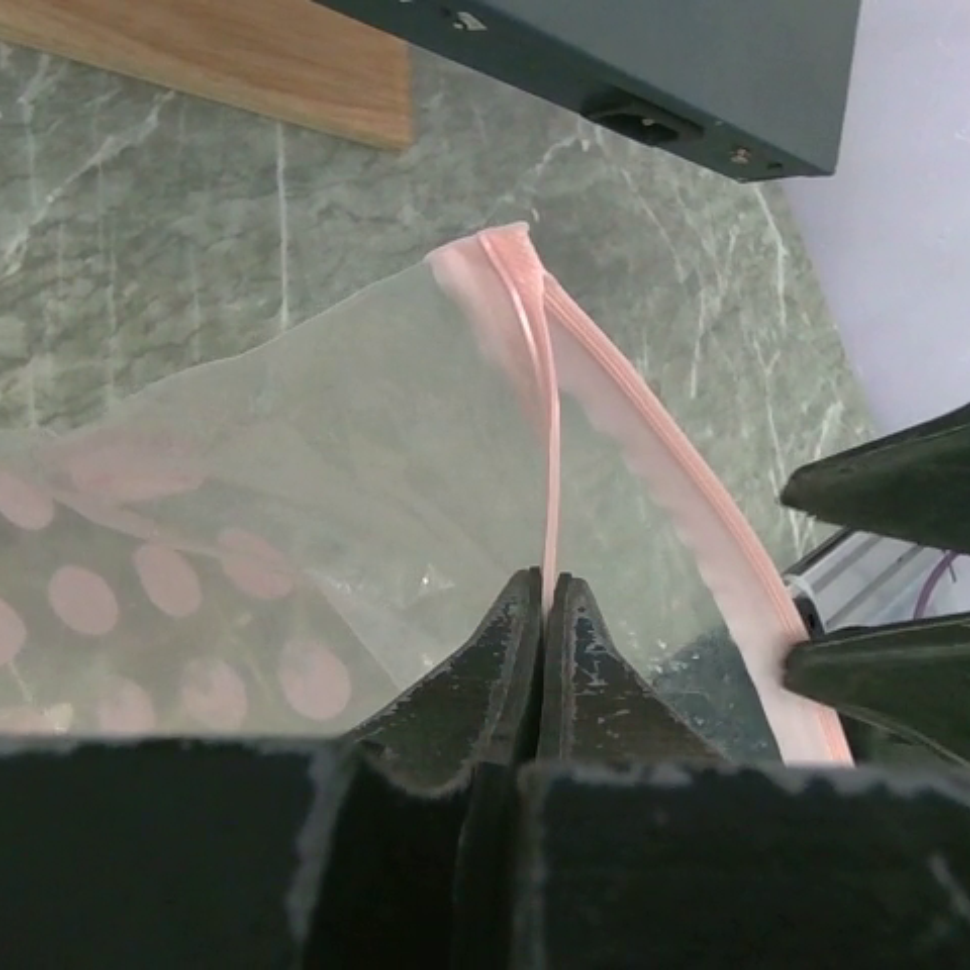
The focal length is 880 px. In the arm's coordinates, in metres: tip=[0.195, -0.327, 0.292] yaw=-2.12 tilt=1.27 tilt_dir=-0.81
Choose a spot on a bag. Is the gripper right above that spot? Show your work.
Bag: pixel (205, 566)
Where the gripper would land: (142, 678)
Gap right in the picture ≈ 0.017 m
Gap up in the picture ≈ 0.048 m
Picture right, in the arm's axes = (cos(yaw), sin(yaw)) = (cos(-2.12), sin(-2.12)) = (-0.522, -0.853)
Picture up, in the arm's axes = (-sin(yaw), cos(yaw)) = (0.853, -0.522)
Move = gap right · picture right + gap up · picture up = 0.017 · (-0.522, -0.853) + 0.048 · (0.853, -0.522) = (0.032, -0.040) m
New position = tip + move = (0.195, -0.327) + (0.032, -0.040) = (0.227, -0.367) m
Distance to move = √(0.032² + (-0.040)²) = 0.051 m
Lined up (within 0.02 m)? 0.051 ≥ 0.02, so no
